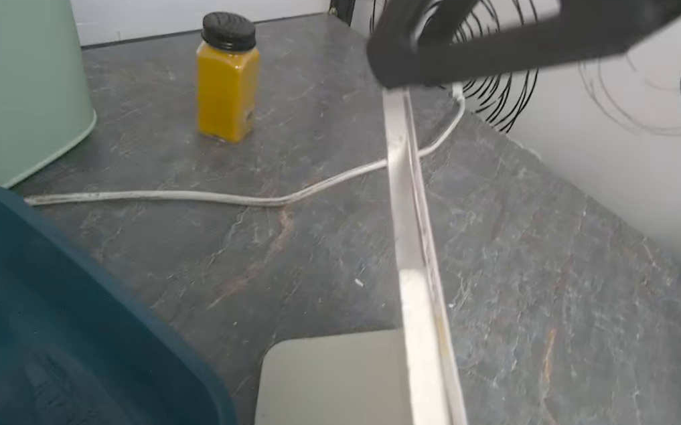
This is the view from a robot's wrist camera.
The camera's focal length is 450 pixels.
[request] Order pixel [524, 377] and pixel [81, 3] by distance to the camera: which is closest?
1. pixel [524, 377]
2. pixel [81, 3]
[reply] 1
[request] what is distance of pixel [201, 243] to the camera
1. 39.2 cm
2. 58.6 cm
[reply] 1
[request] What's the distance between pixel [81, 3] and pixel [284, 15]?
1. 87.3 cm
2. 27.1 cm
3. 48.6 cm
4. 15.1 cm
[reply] 2
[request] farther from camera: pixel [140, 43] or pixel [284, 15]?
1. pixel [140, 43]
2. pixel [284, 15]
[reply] 2
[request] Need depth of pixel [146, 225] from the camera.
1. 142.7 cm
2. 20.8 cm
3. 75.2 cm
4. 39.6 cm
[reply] 4
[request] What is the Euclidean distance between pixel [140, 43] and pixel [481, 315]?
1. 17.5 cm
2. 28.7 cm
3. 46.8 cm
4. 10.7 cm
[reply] 3
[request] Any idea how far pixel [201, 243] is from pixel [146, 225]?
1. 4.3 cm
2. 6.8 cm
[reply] 1
